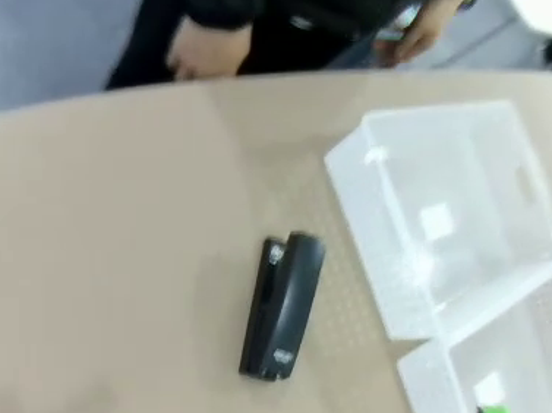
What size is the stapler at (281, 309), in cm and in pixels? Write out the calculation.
Real span ≈ 11.7 cm
Edges: (267, 379), (297, 231)
Apparent span = sqrt((297 - 267)^2 + (379 - 231)^2) = 151 px
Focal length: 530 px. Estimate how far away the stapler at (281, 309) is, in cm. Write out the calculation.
Distance from the camera = focal length * real span / apparent span = 530 * 11.7 / 151 = 41.1 cm
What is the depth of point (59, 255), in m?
0.359
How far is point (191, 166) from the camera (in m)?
0.432
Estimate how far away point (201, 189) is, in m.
0.433
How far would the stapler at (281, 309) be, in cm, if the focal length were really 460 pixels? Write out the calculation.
Distance from the camera = focal length * real span / apparent span = 460 * 11.7 / 151 = 35.6 cm
